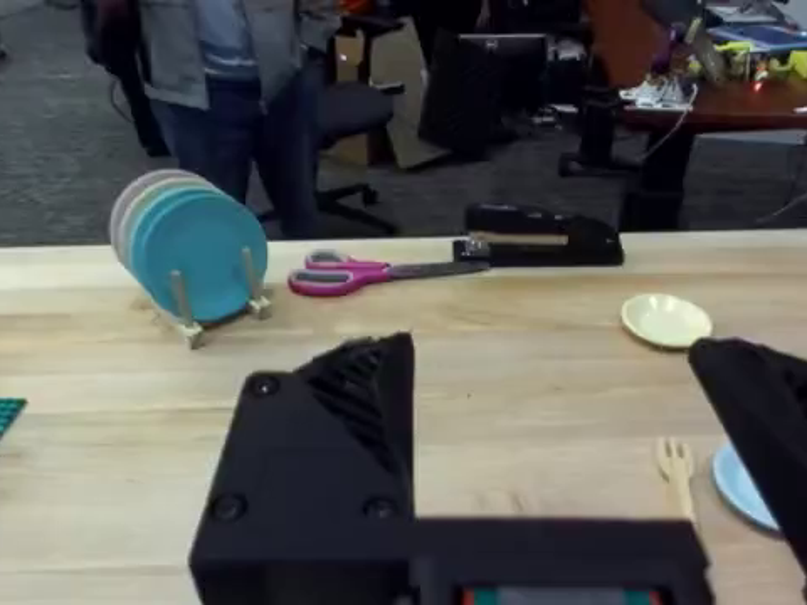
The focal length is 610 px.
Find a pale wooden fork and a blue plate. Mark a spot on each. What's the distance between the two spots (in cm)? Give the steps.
Pale wooden fork: at (676, 462), depth ~ 44.5 cm
Blue plate: at (732, 478), depth ~ 42.6 cm
Difference in the image plane ~ 3.1 cm
Depth difference = 44.5 - 42.6 = 1.9 cm
Total distance = sqrt(difference in the image plane**2 + depth difference**2) = sqrt(3.1**2 + 1.9**2) = 3.6 cm
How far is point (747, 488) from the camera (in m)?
0.421
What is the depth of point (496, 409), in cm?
48.9
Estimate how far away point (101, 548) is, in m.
0.392
